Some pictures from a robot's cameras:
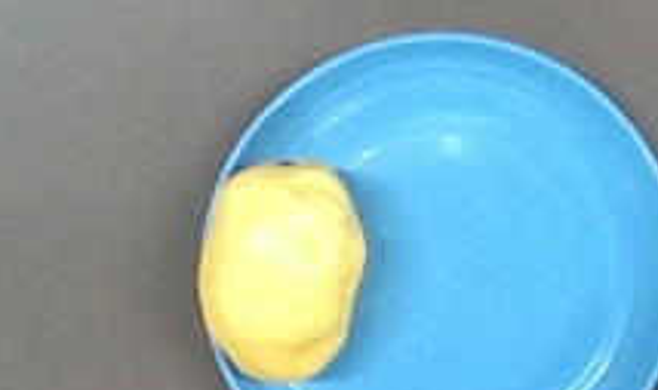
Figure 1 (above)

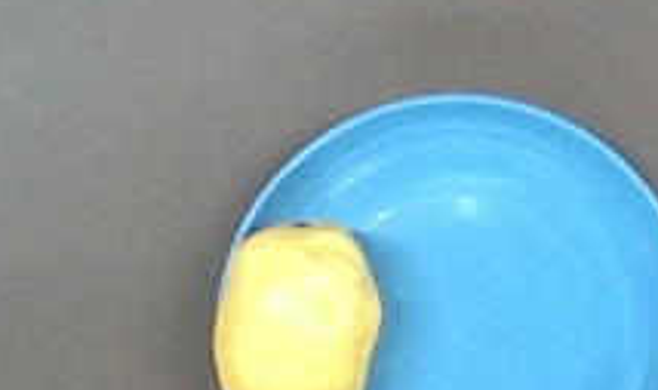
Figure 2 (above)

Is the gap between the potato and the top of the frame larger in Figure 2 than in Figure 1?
yes
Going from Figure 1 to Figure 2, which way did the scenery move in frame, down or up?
down
